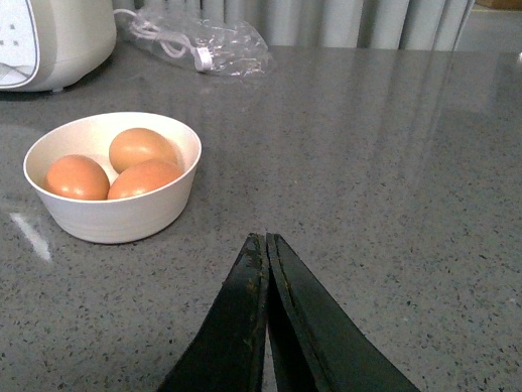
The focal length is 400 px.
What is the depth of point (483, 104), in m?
0.480
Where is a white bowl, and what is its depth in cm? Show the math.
Pixel: (128, 220)
Endpoints: (32, 185), (194, 171)
Size in pixels = sqrt((194 - 32)^2 + (185 - 171)^2) = 163 px
Actual size: about 10.4 cm
Distance from the camera = focal length * actual size / size in pixels = 400 * 10.4 / 163 = 25.5 cm
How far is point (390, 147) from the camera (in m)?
0.384
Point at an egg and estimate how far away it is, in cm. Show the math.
Pixel: (75, 177)
Endpoints: (48, 172), (109, 182)
Size in pixels = sqrt((109 - 48)^2 + (182 - 172)^2) = 62 px
Actual size: about 4.0 cm
Distance from the camera = focal length * actual size / size in pixels = 400 * 4.0 / 62 = 25.8 cm
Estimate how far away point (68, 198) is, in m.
0.230
